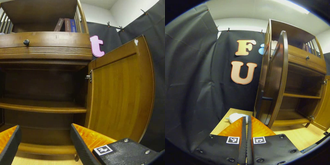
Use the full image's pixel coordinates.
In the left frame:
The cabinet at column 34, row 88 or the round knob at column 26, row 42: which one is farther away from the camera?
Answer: The cabinet
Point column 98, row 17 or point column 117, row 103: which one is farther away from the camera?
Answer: Point column 98, row 17
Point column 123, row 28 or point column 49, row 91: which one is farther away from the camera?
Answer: Point column 123, row 28
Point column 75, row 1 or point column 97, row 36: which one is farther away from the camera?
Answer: Point column 97, row 36
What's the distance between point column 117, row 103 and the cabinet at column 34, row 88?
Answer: 62.0cm
